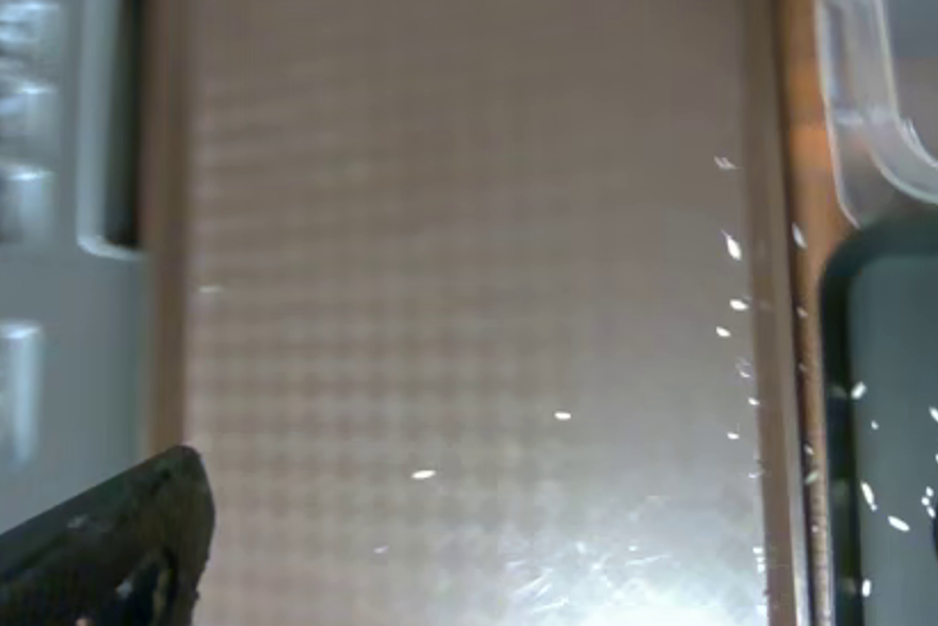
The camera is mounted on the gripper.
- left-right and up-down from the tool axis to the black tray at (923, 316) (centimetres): 12 to the right and 6 down
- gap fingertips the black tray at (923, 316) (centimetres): 20
